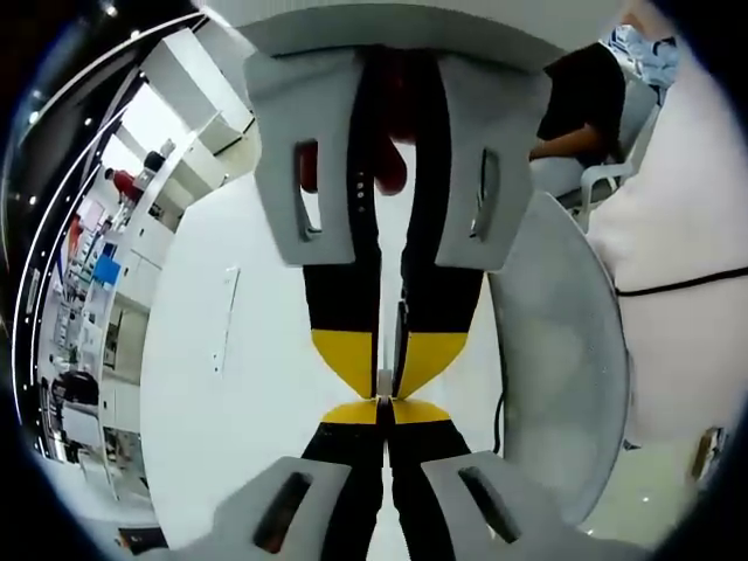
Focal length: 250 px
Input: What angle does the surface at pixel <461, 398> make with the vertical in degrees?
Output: 90
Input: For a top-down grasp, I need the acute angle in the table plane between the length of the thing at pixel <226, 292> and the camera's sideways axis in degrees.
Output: 87
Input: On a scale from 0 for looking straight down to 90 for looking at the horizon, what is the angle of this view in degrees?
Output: 30
